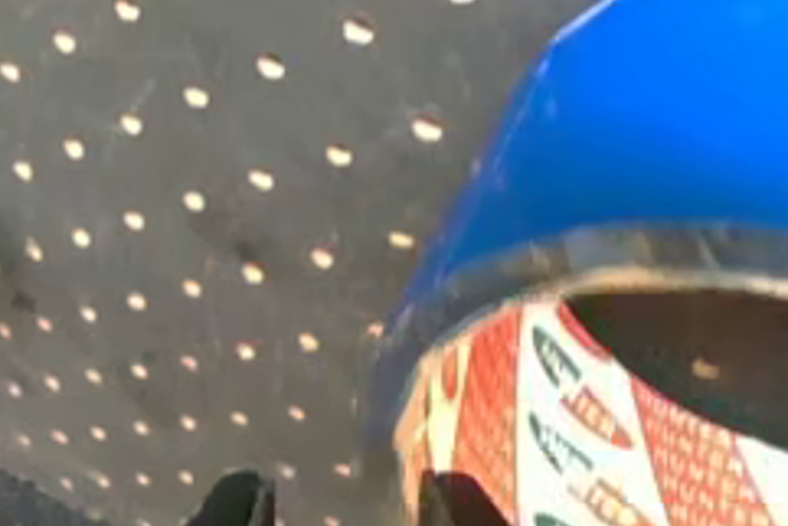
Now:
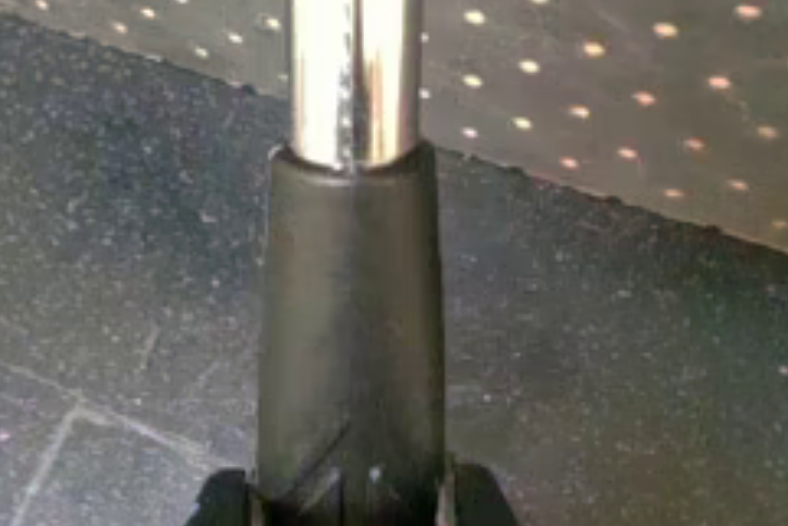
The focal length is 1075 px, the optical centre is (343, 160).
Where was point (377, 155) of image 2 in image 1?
moved
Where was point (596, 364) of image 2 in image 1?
out of view
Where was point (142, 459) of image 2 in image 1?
out of view
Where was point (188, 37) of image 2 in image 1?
out of view
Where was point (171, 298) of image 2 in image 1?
out of view
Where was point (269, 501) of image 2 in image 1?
on the gripper
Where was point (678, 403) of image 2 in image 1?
out of view
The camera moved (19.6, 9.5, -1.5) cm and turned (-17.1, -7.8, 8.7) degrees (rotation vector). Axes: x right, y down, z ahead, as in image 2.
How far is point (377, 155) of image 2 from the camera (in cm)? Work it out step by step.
In image 1: it moved, so can't triangulate
Depth by eye ≈ 8.2 cm
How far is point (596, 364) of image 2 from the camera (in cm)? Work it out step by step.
In image 1: out of view, so can't triangulate
Depth by eye ≈ 26.2 cm
